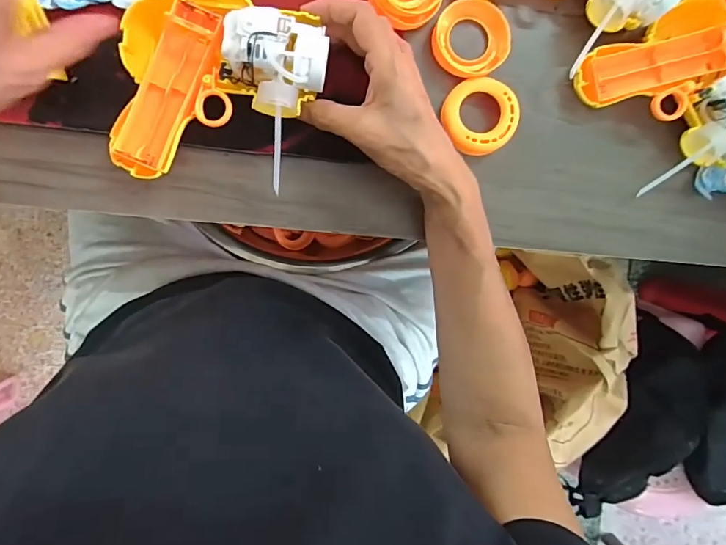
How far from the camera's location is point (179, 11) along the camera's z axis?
276 millimetres

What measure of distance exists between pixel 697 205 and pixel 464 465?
0.927 ft

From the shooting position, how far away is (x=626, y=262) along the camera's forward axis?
116.3 cm

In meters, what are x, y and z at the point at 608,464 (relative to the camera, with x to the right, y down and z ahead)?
(0.364, 0.283, 0.709)

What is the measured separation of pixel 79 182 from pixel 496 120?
1.048 feet

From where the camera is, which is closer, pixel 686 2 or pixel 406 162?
pixel 406 162

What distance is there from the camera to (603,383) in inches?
24.10

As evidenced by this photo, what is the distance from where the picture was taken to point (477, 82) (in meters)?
0.34

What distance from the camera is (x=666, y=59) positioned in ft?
1.14

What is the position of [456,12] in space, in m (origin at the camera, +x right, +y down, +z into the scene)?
(0.071, -0.199, 0.331)

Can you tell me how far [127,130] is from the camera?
0.944ft

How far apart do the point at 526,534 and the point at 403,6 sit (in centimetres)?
35.0

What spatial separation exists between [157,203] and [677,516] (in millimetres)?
1474

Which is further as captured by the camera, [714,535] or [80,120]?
[714,535]

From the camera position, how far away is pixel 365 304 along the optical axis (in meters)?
0.48

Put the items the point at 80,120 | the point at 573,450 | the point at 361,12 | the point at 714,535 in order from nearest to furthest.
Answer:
the point at 361,12
the point at 80,120
the point at 573,450
the point at 714,535

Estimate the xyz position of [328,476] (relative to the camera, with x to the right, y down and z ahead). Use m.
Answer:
(-0.016, 0.091, 0.206)

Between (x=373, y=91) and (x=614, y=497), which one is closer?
(x=373, y=91)

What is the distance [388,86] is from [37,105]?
9.79 inches

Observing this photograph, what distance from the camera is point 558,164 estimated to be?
0.36 metres

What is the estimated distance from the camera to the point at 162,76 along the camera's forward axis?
0.29 m

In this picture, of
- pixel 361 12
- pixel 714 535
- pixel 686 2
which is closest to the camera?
pixel 361 12

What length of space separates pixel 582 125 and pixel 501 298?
0.543 ft
